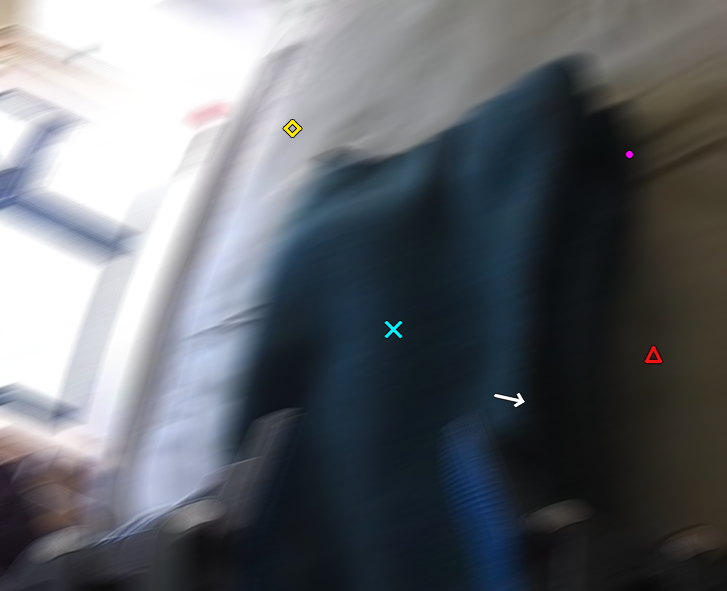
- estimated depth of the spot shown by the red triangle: 12.2cm
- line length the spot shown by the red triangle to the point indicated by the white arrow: 5.1cm
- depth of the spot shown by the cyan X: 18.0cm
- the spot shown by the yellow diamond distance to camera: 62.2cm
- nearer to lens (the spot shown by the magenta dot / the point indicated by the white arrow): the point indicated by the white arrow
